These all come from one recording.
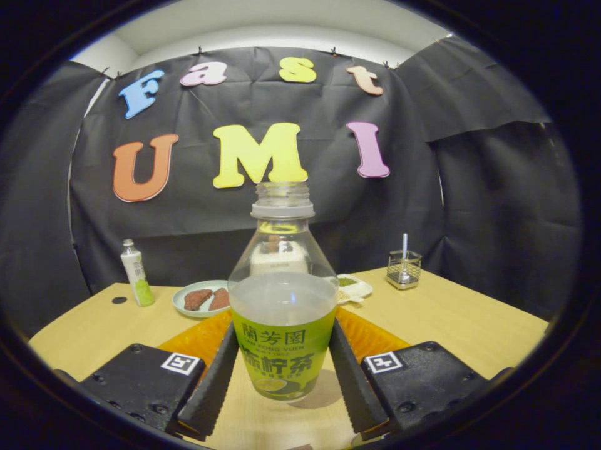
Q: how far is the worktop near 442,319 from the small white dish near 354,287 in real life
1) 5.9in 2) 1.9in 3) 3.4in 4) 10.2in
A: 4) 10.2in
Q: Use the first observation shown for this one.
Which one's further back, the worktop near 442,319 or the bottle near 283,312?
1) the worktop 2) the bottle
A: 1) the worktop
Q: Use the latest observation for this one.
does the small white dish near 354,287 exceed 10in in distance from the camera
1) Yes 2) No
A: 1) Yes
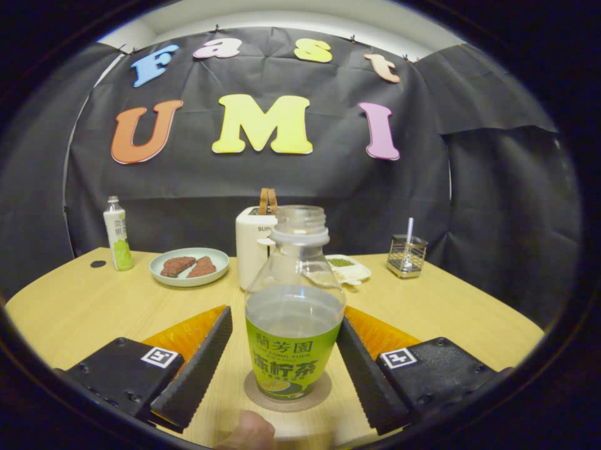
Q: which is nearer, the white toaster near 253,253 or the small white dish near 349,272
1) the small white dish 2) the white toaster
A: 2) the white toaster
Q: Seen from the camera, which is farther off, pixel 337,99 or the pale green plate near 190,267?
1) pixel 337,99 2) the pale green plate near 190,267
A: 1) pixel 337,99
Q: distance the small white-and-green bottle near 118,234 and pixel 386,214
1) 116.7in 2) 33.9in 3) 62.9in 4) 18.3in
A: 2) 33.9in
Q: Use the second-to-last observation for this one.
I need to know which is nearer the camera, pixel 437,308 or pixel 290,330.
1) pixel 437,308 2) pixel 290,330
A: 2) pixel 290,330
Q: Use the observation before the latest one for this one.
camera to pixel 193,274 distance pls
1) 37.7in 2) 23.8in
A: 2) 23.8in
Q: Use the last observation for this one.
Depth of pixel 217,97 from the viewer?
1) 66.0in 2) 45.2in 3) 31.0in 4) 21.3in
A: 4) 21.3in
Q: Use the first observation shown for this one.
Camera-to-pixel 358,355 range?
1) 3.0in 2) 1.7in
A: 1) 3.0in
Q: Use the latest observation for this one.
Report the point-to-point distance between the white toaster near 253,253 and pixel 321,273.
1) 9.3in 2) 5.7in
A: 1) 9.3in
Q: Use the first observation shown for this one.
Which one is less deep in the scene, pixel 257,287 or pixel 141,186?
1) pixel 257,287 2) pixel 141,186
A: 1) pixel 257,287
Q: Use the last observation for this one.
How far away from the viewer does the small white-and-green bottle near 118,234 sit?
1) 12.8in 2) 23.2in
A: 1) 12.8in
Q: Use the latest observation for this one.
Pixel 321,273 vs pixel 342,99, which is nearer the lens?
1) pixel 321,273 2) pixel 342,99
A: 1) pixel 321,273
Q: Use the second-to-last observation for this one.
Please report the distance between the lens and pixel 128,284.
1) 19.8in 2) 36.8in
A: 1) 19.8in
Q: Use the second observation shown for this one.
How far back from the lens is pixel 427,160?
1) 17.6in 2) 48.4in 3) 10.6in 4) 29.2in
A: 4) 29.2in
